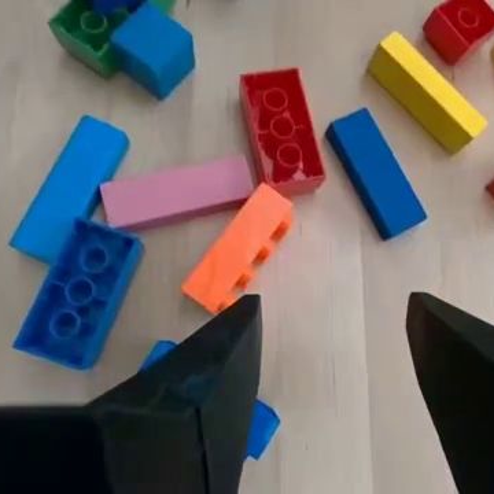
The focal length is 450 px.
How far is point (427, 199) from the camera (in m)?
0.259
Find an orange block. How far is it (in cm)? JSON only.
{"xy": [239, 247], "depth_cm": 20.6}
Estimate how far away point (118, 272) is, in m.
0.208
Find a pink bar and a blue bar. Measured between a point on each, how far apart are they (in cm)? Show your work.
Pink bar: at (177, 192), depth: about 22.5 cm
Blue bar: at (375, 173), depth: about 24.3 cm
Gap in the image plane: about 10.4 cm
Depth gap = 24.3 - 22.5 = 1.8 cm
Distance = sqrt(gap in the image plane^2 + depth gap^2) = sqrt(10.4^2 + 1.8^2) = 10.6 cm
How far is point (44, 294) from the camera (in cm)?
19.8
